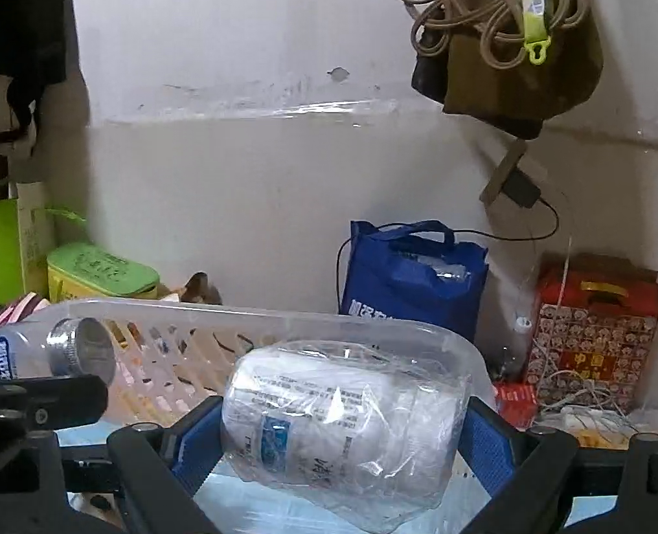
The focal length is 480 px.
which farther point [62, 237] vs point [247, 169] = Point [62, 237].
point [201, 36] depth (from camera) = 90 cm.
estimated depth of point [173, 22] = 90 cm.
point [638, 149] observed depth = 75 cm.
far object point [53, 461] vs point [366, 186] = Point [366, 186].
